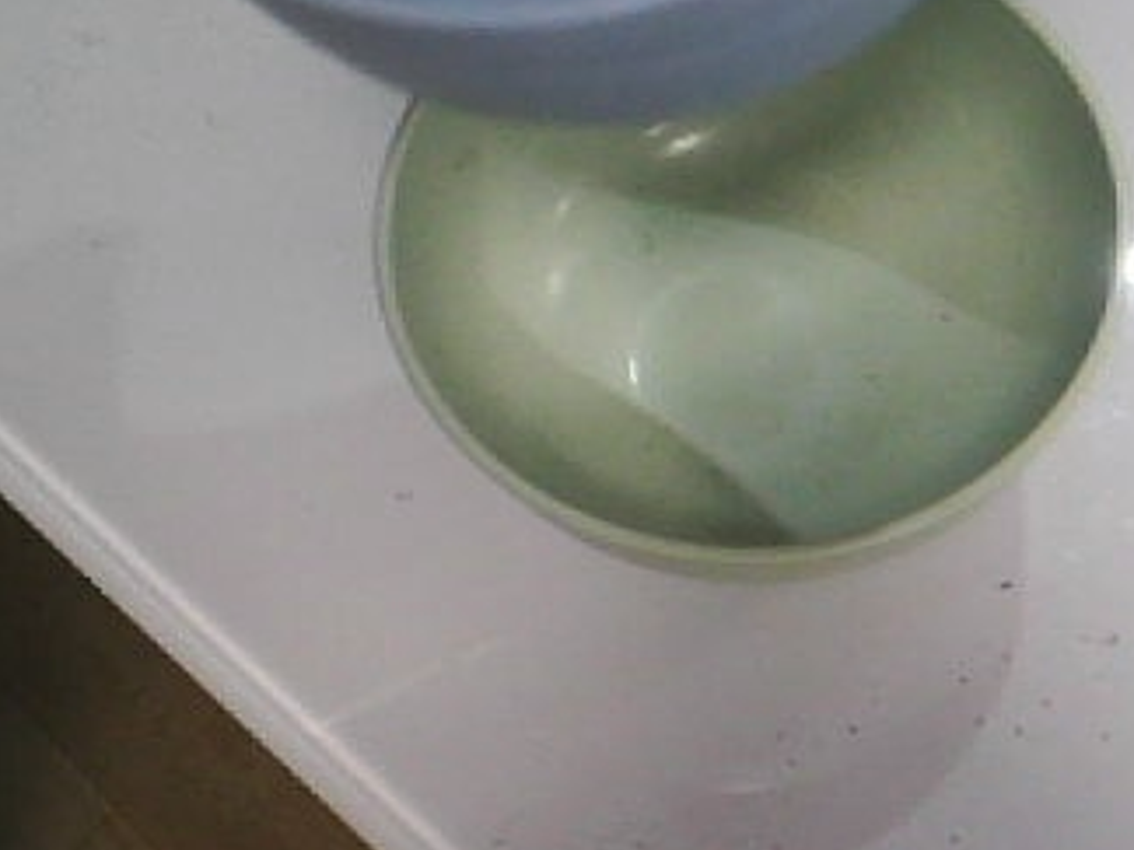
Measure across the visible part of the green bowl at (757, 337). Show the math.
True size ≈ 12.5 cm
Edges: (414, 382), (1116, 217)
Size in the image = √((1116 − 414)² + (382 − 217)²) = 721 px
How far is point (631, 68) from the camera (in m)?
0.225
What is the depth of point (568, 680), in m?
0.340
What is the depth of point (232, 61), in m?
0.395
